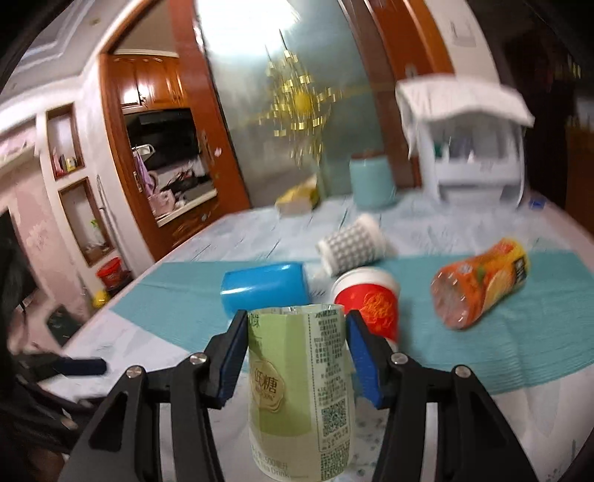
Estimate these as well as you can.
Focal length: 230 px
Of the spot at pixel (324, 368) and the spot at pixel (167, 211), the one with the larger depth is the spot at pixel (167, 211).
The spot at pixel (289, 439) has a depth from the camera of 80 mm.
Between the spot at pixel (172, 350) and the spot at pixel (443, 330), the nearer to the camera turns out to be the spot at pixel (443, 330).
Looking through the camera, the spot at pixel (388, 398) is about 62 mm away.
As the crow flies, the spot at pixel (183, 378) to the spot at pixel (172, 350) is 255 mm.
